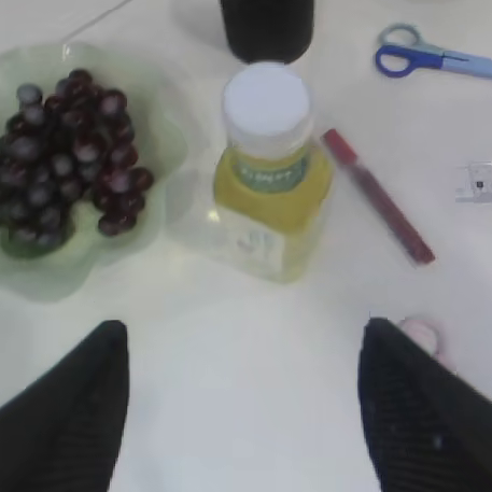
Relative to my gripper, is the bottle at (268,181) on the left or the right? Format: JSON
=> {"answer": "right"}
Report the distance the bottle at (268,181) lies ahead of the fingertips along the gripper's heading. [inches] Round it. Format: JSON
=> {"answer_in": 6}
